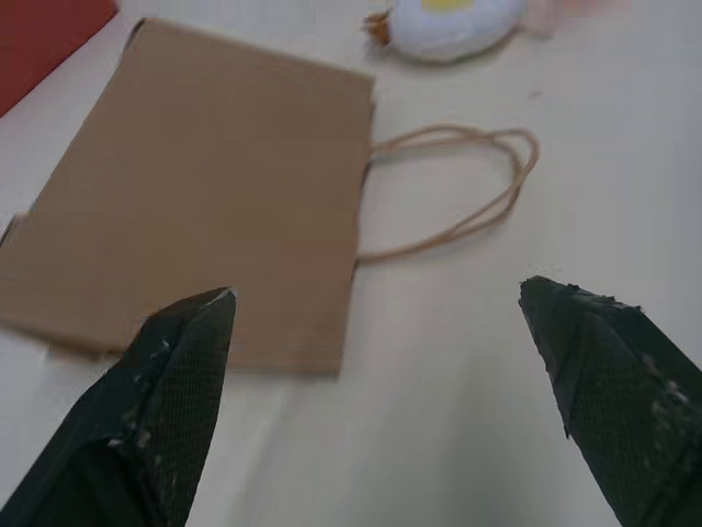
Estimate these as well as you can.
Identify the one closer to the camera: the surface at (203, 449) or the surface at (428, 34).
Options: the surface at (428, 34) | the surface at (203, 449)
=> the surface at (203, 449)
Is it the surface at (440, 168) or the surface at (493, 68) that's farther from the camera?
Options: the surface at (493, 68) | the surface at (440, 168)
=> the surface at (493, 68)
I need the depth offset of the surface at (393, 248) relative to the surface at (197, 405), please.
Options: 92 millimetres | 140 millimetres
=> 140 millimetres
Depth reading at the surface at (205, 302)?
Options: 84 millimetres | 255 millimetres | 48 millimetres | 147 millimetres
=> 84 millimetres
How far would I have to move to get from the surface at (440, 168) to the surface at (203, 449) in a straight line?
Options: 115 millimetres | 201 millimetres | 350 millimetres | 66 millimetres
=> 201 millimetres
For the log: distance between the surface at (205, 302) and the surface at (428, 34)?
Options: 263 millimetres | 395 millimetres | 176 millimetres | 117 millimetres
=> 263 millimetres
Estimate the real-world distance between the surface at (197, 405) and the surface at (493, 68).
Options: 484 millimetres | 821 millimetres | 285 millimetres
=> 285 millimetres
